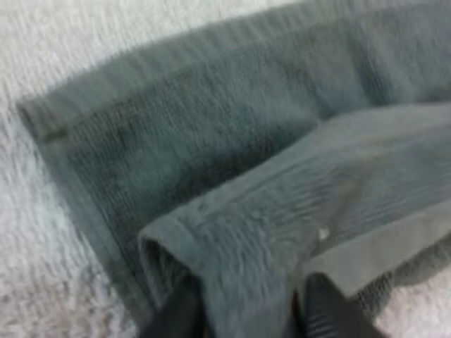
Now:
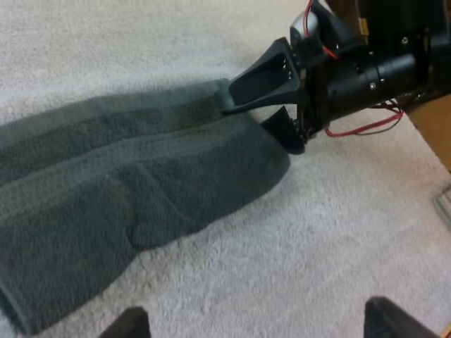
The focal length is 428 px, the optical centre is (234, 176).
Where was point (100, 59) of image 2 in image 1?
out of view
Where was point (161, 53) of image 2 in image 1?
out of view
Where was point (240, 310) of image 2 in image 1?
out of view
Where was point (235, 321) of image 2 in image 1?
out of view
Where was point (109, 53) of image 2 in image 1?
out of view
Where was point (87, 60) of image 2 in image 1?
out of view
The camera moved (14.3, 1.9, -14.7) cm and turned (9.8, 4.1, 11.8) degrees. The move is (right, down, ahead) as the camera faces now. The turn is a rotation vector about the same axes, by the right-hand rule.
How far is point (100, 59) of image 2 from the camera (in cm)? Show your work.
Same point in image 1: out of view, so can't triangulate
Estimated depth ≈ 35.5 cm
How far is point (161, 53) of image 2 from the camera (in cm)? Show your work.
Same point in image 1: out of view, so can't triangulate
Estimated depth ≈ 39.1 cm
